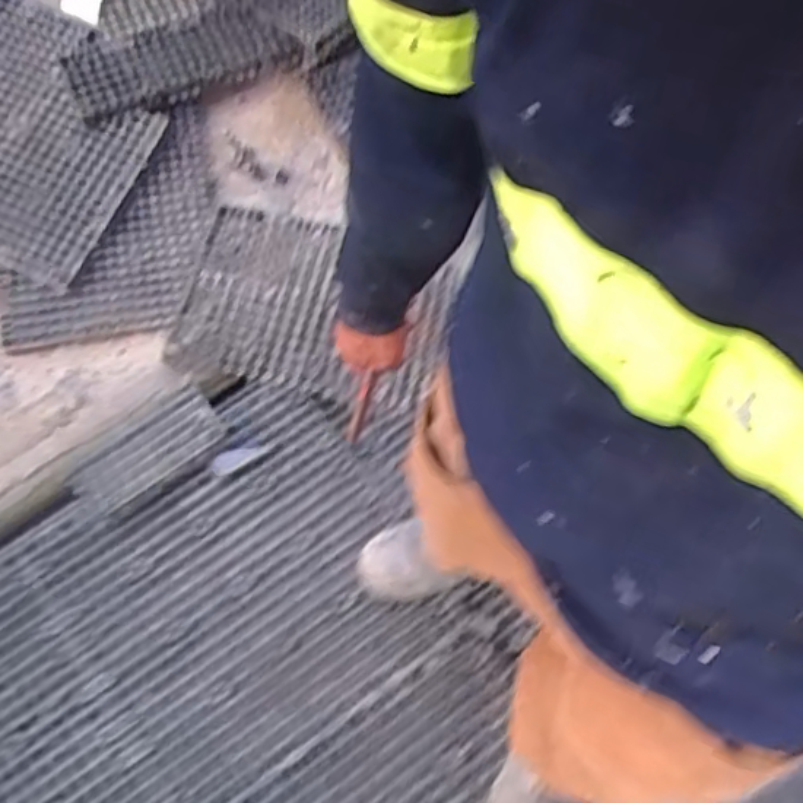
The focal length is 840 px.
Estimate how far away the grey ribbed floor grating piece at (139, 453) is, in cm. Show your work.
Edge pixels: (86, 508), (214, 410)
Actual size: about 25.5 cm
Apparent size = sqrt((214 - 86)^2 + (508 - 410)^2) = 161 px
Depth = focal length * actual size / apparent size = 840 * 25.5 / 161 = 133.0 cm
